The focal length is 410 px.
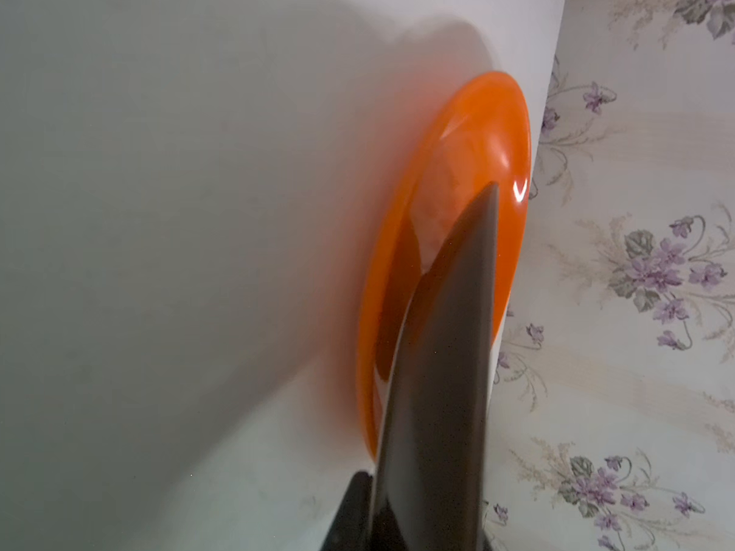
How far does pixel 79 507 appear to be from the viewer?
7.8cm

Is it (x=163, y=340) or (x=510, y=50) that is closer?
(x=163, y=340)

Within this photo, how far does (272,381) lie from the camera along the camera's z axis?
4.34 inches

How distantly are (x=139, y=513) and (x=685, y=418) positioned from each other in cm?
43.5

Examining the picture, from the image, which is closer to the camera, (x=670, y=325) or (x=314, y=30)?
(x=314, y=30)

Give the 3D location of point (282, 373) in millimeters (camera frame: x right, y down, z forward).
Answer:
(-22, 24, 113)

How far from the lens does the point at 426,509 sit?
62 millimetres

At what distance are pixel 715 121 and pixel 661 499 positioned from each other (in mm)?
334

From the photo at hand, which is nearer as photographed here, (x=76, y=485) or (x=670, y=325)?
(x=76, y=485)

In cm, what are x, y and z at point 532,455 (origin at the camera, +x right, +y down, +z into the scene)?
(18.8, 19.0, 45.1)

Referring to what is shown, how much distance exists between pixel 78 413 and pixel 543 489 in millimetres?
500

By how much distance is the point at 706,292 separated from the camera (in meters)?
0.315

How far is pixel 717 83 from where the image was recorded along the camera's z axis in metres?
0.274

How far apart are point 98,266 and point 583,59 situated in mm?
374

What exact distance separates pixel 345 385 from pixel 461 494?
84 millimetres

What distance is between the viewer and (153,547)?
94 mm

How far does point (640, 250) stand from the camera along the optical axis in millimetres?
334

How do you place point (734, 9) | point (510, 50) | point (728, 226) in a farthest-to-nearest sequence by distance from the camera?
point (728, 226), point (734, 9), point (510, 50)

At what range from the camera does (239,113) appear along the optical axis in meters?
0.080

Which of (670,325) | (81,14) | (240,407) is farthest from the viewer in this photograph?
(670,325)

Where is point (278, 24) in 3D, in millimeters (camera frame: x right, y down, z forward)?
(-17, -47, 82)

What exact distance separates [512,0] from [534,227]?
0.773 ft

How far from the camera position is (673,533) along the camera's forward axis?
0.387 meters
